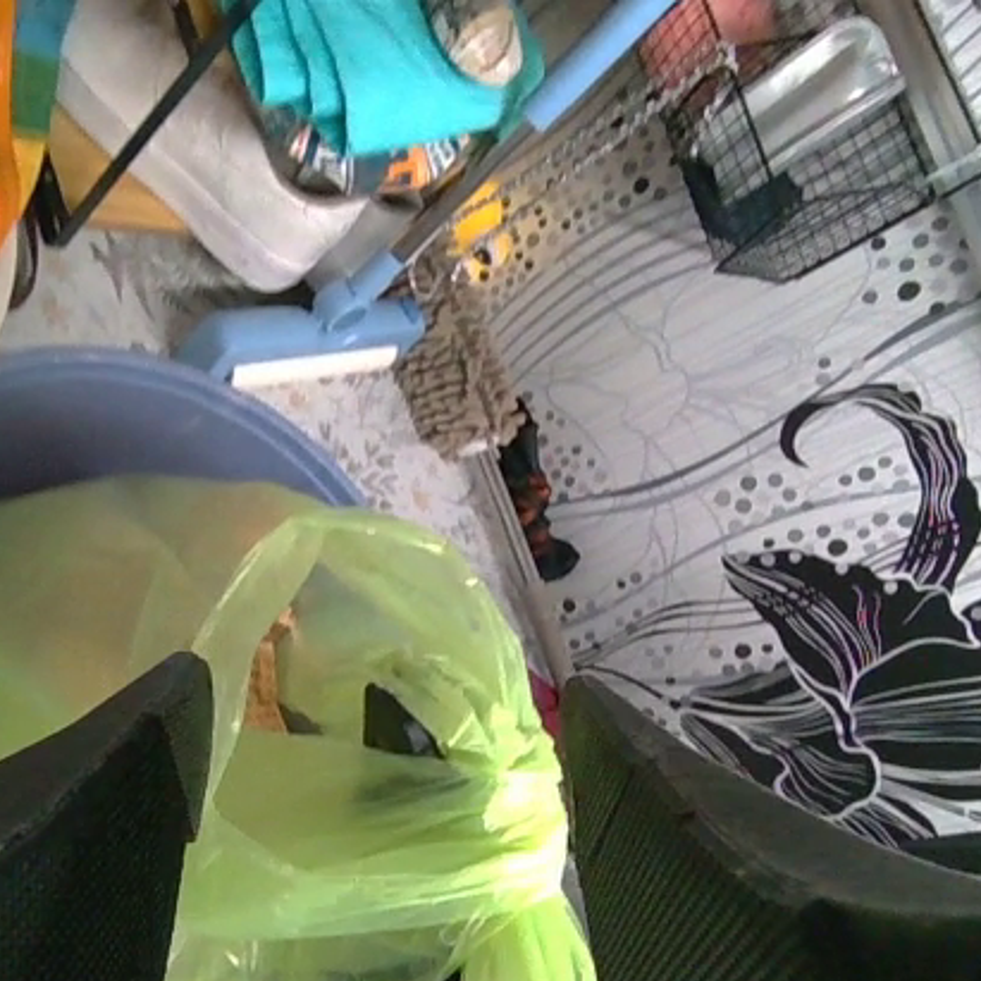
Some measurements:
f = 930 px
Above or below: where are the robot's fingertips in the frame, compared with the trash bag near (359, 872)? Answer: above
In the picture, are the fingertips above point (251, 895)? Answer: yes
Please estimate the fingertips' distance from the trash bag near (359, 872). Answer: 4.6 cm
